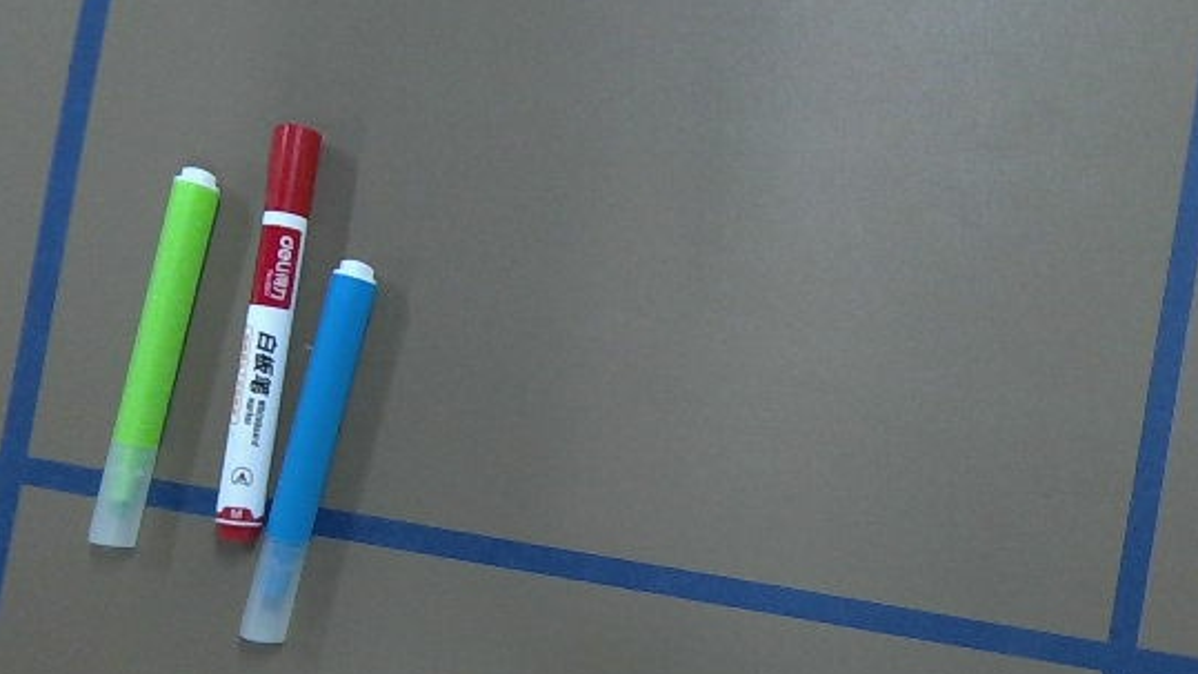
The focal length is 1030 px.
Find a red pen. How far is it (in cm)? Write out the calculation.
Location: (294, 154)
Opposite edges: (235, 538), (299, 125)
Span in the image = √((299 - 235)² + (538 - 125)²) = 418 px
True span ≈ 14.3 cm
Depth = focal length · true span / span in the image = 1030 · 14.3 / 418 = 35.2 cm
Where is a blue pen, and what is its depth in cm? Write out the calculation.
Location: (354, 281)
Opposite edges: (260, 642), (359, 261)
Span in the image = √((359 - 260)² + (642 - 261)²) = 394 px
True span ≈ 13.4 cm
Depth = focal length · true span / span in the image = 1030 · 13.4 / 394 = 35.0 cm
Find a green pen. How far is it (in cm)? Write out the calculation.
Location: (190, 210)
Opposite edges: (111, 545), (201, 169)
Span in the image = √((201 - 111)² + (545 - 169)²) = 387 px
True span ≈ 13.4 cm
Depth = focal length · true span / span in the image = 1030 · 13.4 / 387 = 35.7 cm
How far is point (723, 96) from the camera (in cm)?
36.4
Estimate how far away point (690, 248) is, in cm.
36.2
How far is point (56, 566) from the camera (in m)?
0.36
